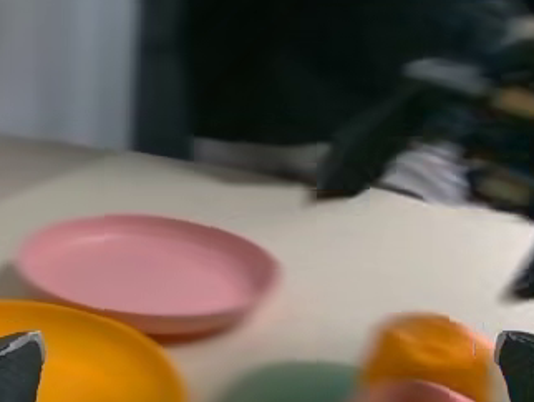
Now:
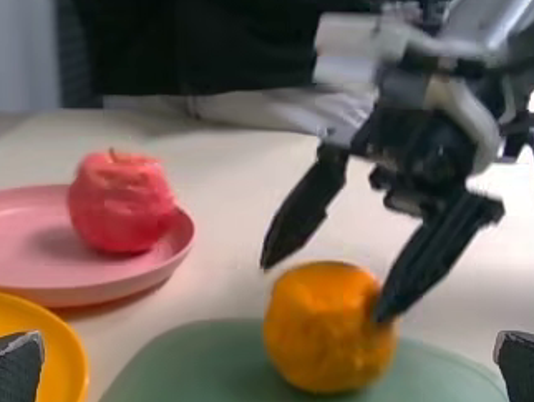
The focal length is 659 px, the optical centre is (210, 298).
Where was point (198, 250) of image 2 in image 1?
[282, 291]
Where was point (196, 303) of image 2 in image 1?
[284, 342]
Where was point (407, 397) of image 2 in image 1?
out of view
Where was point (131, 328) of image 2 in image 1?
[223, 360]
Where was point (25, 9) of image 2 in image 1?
[111, 49]
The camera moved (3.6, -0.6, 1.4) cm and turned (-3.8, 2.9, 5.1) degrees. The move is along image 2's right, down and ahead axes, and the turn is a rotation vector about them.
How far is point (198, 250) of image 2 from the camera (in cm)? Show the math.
Same point in image 1: (282, 291)
Lens distortion: small
With the camera's turn undone = (282, 291) rotated by (3.8, -2.9, -5.1) degrees = (246, 242)
Disparity in x = 246 - 198 = 48 px
Pixels from centre = 246 - 210 = 36 px
Depth = (focal length * move right - pixels from centre * move ahead) / disparity = (659 * 3.6 - 36 * 1.4) / 48 = (2372.4 - 50.4) / 48 = 2322 / 48 = 48.4 cm
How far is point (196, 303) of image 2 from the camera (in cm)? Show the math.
Same point in image 1: (284, 342)
Lens distortion: small
With the camera's turn undone = (284, 342) rotated by (3.8, -2.9, -5.1) degrees = (252, 293)
Disparity in x = 252 - 196 = 56 px
Pixels from centre = 252 - 210 = 42 px
Depth = (focal length * move right - pixels from centre * move ahead) / disparity = (659 * 3.6 - 42 * 1.4) / 56 = (2372.4 - 58.8) / 56 = 2313.6 / 56 = 41.3 cm
